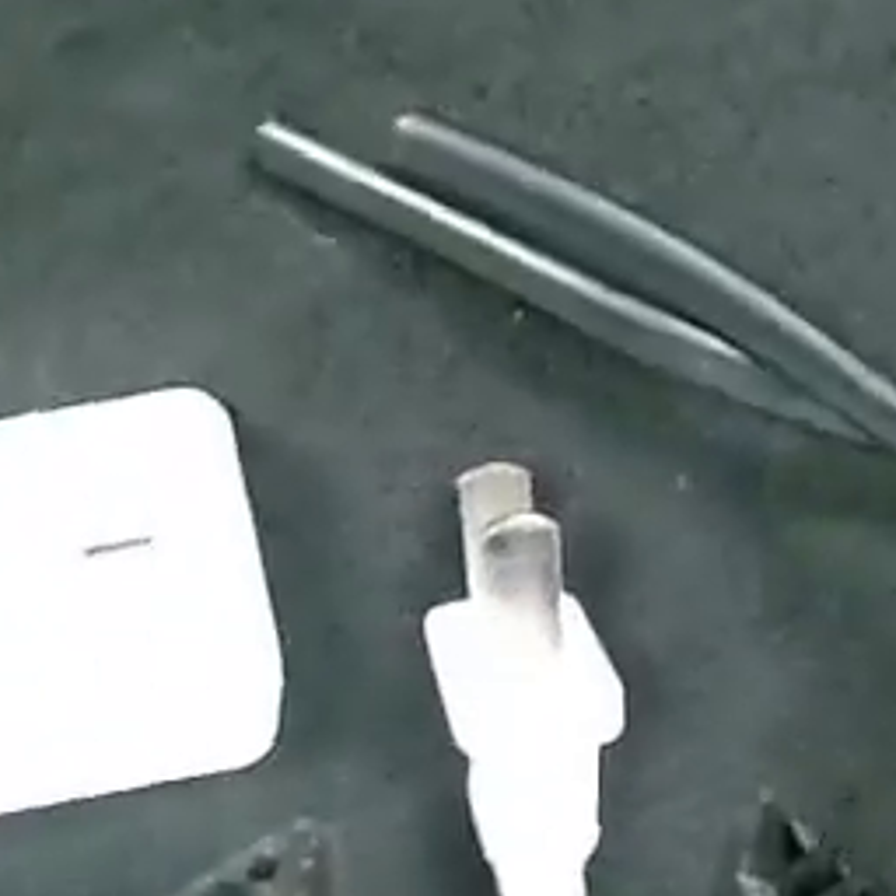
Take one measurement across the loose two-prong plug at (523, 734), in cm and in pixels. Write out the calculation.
Real size ≈ 1.6 cm
Edge pixels: (460, 751), (623, 708)
Size in the image = √((623 - 460)² + (751 - 708)²) = 169 px
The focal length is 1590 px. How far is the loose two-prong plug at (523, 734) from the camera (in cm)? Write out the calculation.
Distance from the camera = focal length × real size / size in the image = 1590 × 1.6 / 169 = 15.1 cm
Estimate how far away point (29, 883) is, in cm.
15.5
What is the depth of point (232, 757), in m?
0.134
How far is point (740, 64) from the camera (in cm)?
13.6
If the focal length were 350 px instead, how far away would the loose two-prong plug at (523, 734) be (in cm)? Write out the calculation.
Distance from the camera = focal length × real size / size in the image = 350 × 1.6 / 169 = 3.3 cm
